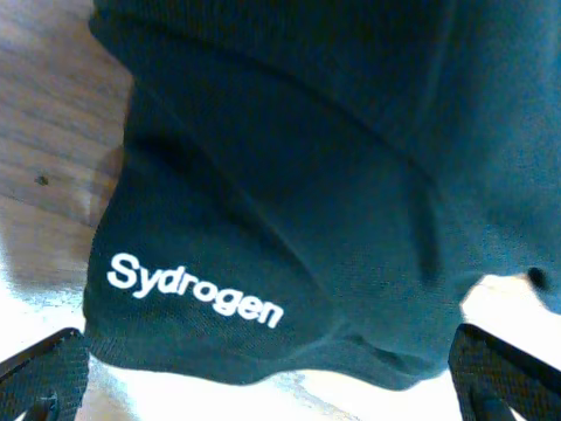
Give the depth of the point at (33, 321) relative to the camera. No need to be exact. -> 4 in
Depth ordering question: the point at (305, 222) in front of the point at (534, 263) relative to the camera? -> yes
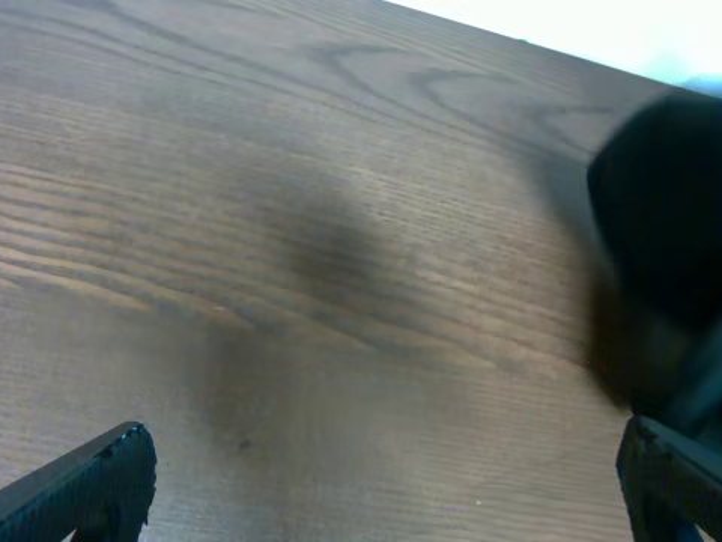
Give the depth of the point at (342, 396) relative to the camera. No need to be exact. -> 12 in
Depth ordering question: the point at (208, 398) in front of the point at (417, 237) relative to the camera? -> yes
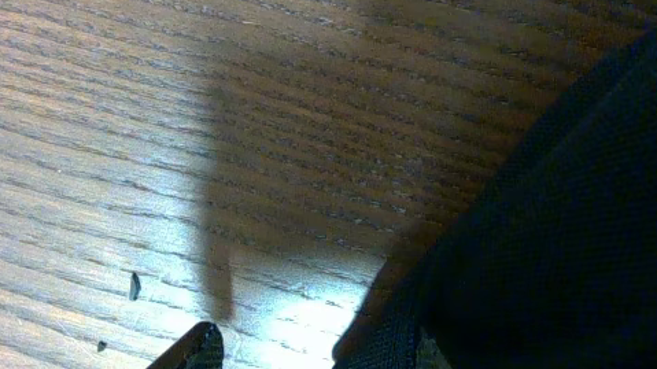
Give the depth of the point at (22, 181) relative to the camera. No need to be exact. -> 4 in
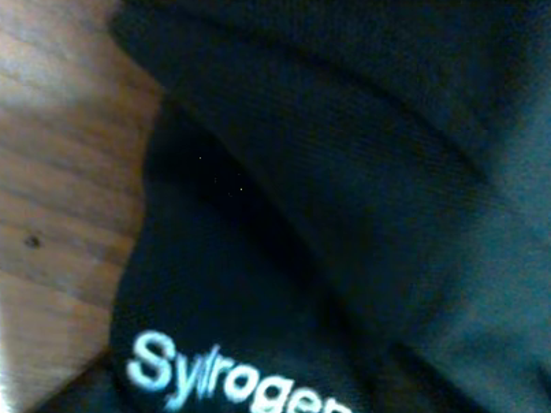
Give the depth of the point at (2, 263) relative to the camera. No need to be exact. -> 3 in
